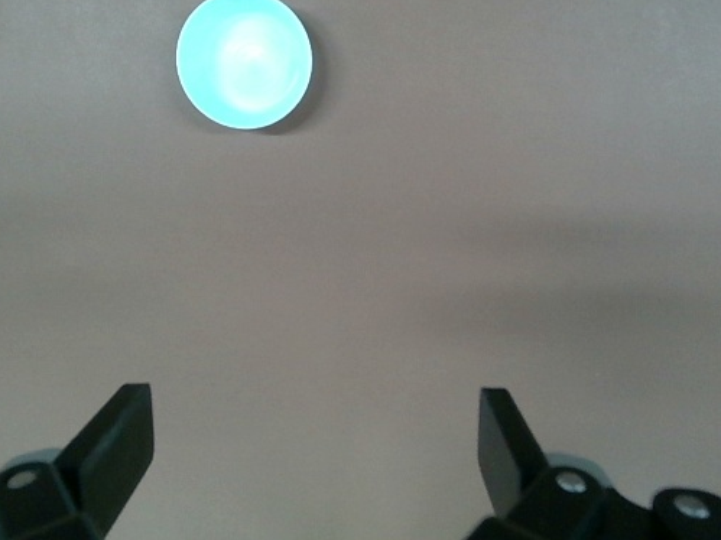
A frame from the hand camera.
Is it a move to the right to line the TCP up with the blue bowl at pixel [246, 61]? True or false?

False

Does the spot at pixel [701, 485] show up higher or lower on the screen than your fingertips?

Lower

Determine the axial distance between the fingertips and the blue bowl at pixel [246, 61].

Around 38 cm

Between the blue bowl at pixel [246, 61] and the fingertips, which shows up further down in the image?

The fingertips

